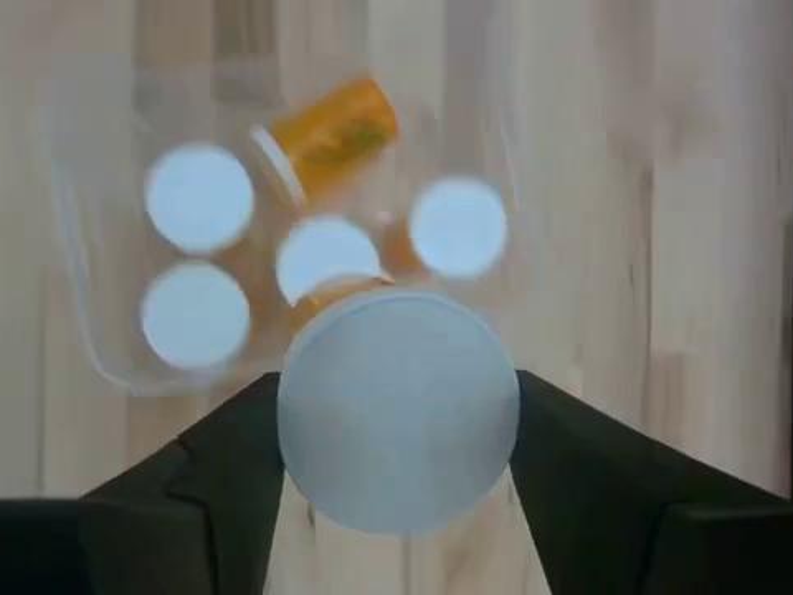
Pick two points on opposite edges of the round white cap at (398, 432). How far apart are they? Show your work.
Physical span ≈ 4.4 cm
Opposite edges: (398, 290), (398, 533)
Span in pixels = 533 − 290 = 243 px
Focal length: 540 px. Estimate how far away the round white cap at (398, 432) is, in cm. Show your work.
Distance from the camera = focal length × physical span / span in pixels = 540 × 4.4 / 243 = 9.8 cm
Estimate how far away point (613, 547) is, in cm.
6.6
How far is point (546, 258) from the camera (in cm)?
31.8
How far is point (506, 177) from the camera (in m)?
0.314
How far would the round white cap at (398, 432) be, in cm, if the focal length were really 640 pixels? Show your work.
Distance from the camera = focal length × physical span / span in pixels = 640 × 4.4 / 243 = 11.6 cm
